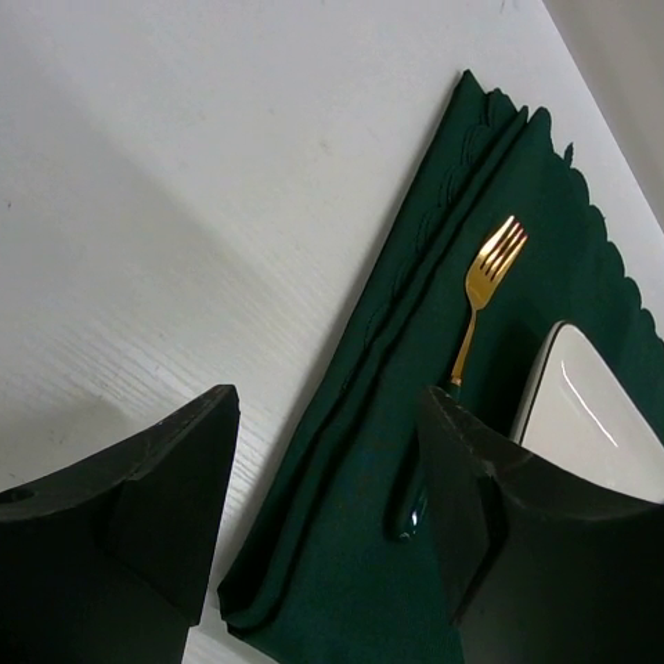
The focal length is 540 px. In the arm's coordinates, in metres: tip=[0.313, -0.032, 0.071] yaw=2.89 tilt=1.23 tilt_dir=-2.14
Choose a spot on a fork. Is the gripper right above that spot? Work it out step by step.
Fork: at (501, 248)
Where the gripper would land: (222, 414)
Gap right in the picture ≈ 0.167 m
Gap up in the picture ≈ 0.103 m
Picture right, in the arm's axes = (cos(yaw), sin(yaw)) = (cos(2.89), sin(2.89)) = (-0.969, 0.249)
Picture up, in the arm's axes = (-sin(yaw), cos(yaw)) = (-0.249, -0.969)
Move = gap right * picture right + gap up * picture up = 0.167 * (-0.969, 0.249) + 0.103 * (-0.249, -0.969) = (-0.187, -0.058) m
New position = tip + move = (0.313, -0.032) + (-0.187, -0.058) = (0.126, -0.090) m
Distance to move = sqrt((-0.187)^2 + (-0.058)^2) = 0.196 m
Lined up (within 0.02 m)? 0.196 >= 0.02, so no
